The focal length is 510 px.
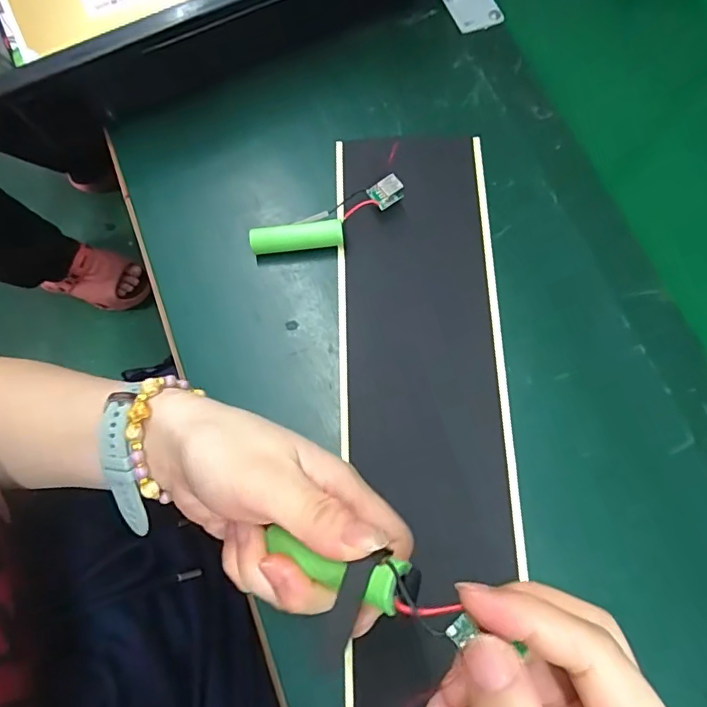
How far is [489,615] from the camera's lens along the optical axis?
0.15 metres

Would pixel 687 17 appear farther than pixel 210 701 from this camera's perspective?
Yes

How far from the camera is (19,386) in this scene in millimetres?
282

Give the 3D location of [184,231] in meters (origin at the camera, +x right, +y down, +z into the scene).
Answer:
(-0.126, -0.090, 0.377)

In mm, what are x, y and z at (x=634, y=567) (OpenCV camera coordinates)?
(170, 130, 309)

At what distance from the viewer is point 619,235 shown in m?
0.37

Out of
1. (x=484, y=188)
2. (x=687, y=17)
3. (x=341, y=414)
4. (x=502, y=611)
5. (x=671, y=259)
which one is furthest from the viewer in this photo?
(x=671, y=259)

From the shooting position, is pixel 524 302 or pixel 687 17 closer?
pixel 524 302

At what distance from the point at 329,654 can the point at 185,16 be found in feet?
1.38

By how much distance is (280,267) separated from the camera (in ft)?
1.22

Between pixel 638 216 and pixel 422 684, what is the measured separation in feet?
2.74

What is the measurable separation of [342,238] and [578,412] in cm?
19.8

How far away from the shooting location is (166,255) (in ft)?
1.21

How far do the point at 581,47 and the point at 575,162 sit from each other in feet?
2.00

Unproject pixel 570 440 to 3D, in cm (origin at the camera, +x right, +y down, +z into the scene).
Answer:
(14.1, 5.7, 33.1)

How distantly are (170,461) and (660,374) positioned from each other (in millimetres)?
306

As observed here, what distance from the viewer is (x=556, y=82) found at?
2.904 feet

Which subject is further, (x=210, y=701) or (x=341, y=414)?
(x=210, y=701)

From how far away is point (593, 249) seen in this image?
36.4cm

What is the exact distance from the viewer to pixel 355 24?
416 mm

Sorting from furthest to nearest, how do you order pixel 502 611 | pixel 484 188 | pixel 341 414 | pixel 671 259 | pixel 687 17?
pixel 671 259
pixel 687 17
pixel 484 188
pixel 341 414
pixel 502 611

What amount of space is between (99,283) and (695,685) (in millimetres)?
1199

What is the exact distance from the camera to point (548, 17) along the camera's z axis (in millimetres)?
811
